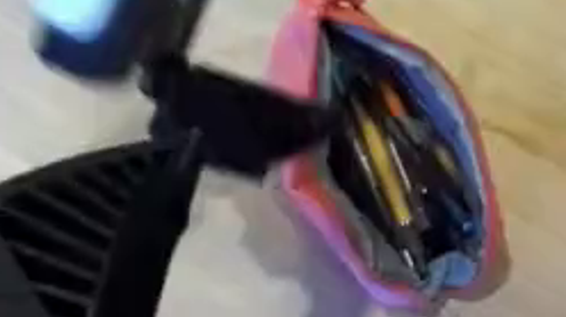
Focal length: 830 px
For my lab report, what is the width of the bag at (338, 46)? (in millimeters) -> Roughly 118 mm.
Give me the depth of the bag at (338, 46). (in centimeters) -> Roughly 53.4 cm.
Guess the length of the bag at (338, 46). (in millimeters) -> Roughly 221 mm.
